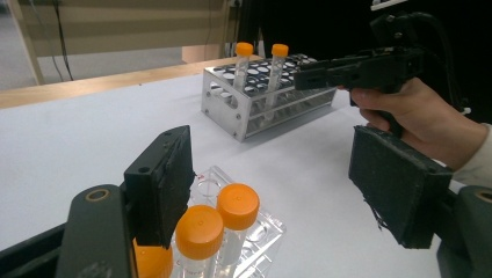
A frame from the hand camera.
Please work out how wide the orange cap near <238, 199> is.
=> around 19 millimetres
Estimate the camera's range to the orange cap near <238, 199>.
=> around 121 millimetres
